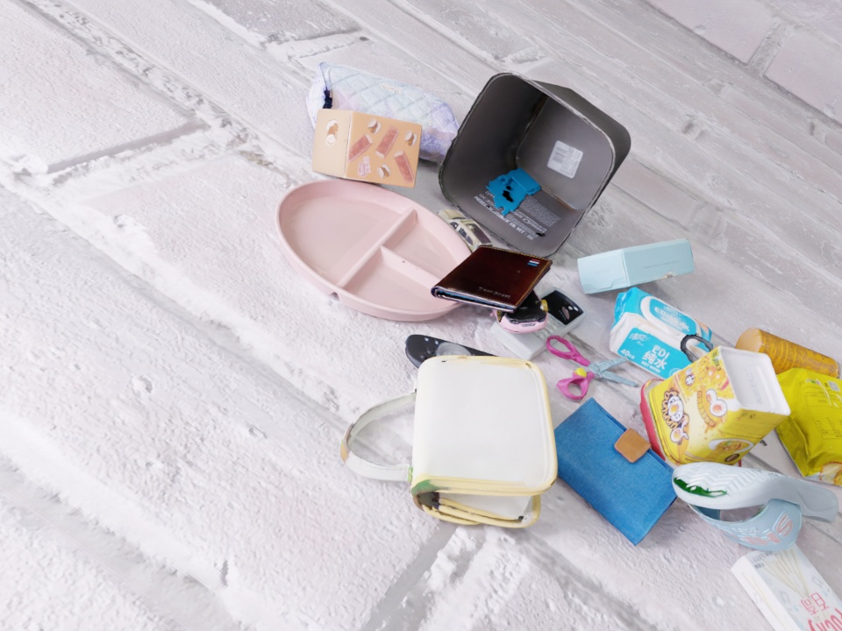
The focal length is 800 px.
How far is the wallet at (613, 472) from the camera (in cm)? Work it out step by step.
Opposite edges: (559, 423), (663, 514)
Physical size parallel to the image plane ≈ 13.4 cm
Apparent size = √((663 - 559)² + (514 - 423)²) = 138 px
Distance = focal length × physical size / apparent size = 800 × 13.4 / 138 = 77.7 cm
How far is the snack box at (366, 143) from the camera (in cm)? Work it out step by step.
Opposite edges: (313, 139), (418, 156)
Physical size parallel to the image plane ≈ 12.7 cm
Apparent size = √((418 - 313)² + (156 - 139)²) = 106 px
Distance = focal length × physical size / apparent size = 800 × 12.7 / 106 = 95.8 cm
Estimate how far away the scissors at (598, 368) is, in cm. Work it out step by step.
Opposite edges: (556, 385), (639, 385)
Physical size parallel to the image plane ≈ 9.4 cm
Apparent size = 639 - 556 = 83 px
Distance = focal length × physical size / apparent size = 800 × 9.4 / 83 = 90.6 cm
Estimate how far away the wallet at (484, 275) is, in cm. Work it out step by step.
Opposite edges: (431, 293), (552, 262)
Physical size parallel to the image plane ≈ 13.6 cm
Apparent size = √((552 - 431)² + (293 - 262)²) = 125 px
Distance = focal length × physical size / apparent size = 800 × 13.6 / 125 = 87.0 cm
